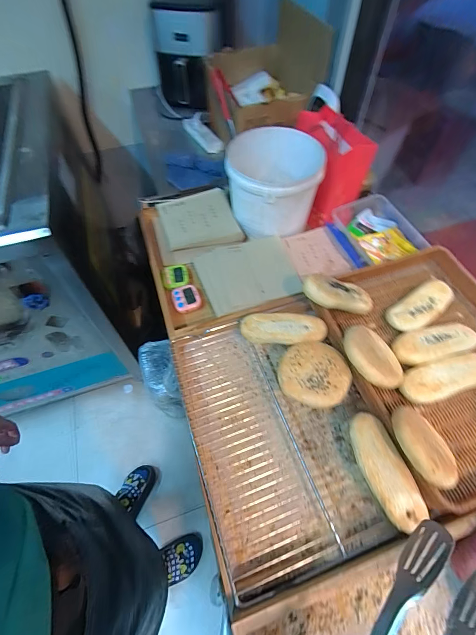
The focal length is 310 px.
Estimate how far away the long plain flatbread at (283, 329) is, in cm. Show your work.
Edge pixels: (239, 329), (327, 329)
Real size ≈ 16.2 cm
Size in the image = 327 - 239 = 88 px
Distance = focal length · real size / size in the image = 310 · 16.2 / 88 = 57.1 cm
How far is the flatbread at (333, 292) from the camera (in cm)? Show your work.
Edge pixels: (302, 286), (373, 304)
Real size ≈ 13.5 cm
Size in the image = √((373 - 302)² + (304 - 286)²) = 73 px
Distance = focal length · real size / size in the image = 310 · 13.5 / 73 = 57.3 cm
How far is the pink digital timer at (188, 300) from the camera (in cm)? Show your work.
Edge pixels: (172, 303), (200, 294)
Real size ≈ 6.4 cm
Size in the image = √((200 - 172)² + (303 - 294)²) = 29 px
Distance = focal length · real size / size in the image = 310 · 6.4 / 29 = 68.4 cm
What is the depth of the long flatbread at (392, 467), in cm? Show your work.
Edge pixels: (354, 416), (417, 527)
Real size ≈ 18.1 cm
Size in the image = √((417 - 354)² + (527 - 416)²) = 128 px
Distance = focal length · real size / size in the image = 310 · 18.1 / 128 = 43.8 cm
